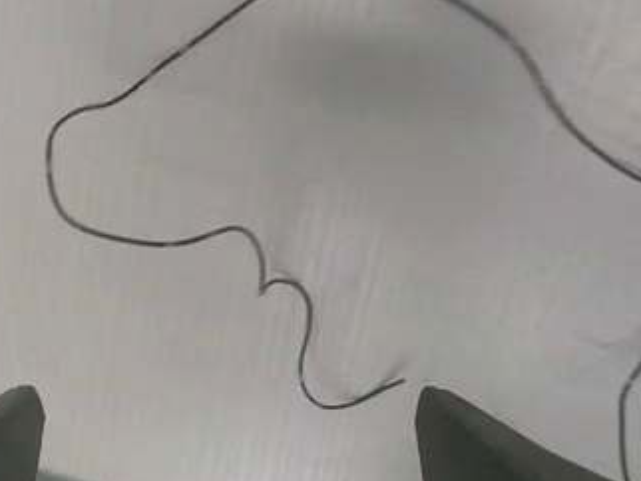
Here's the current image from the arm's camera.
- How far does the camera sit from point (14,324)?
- The depth is 0.30 m.
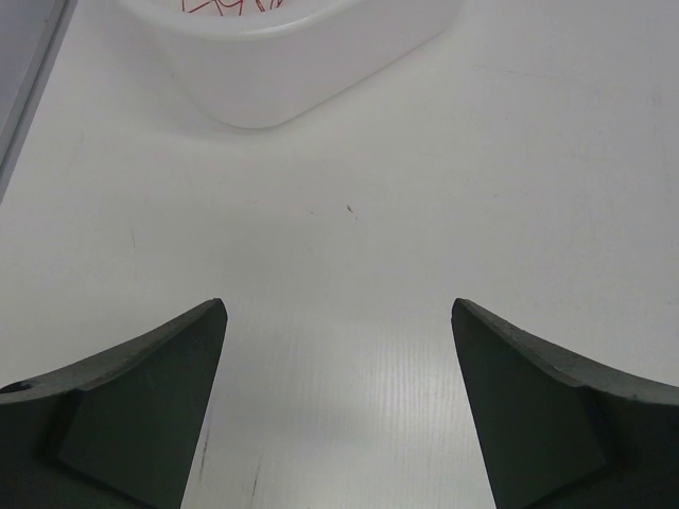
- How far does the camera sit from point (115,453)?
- The depth is 0.08 m.
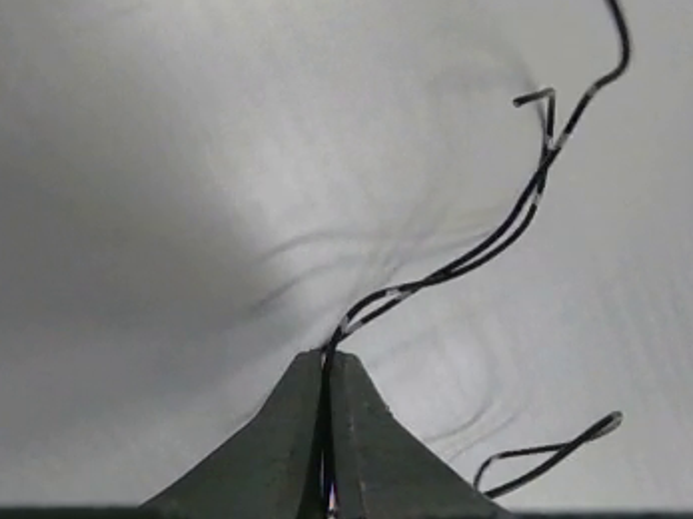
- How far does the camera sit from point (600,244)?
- The depth is 0.17 m.
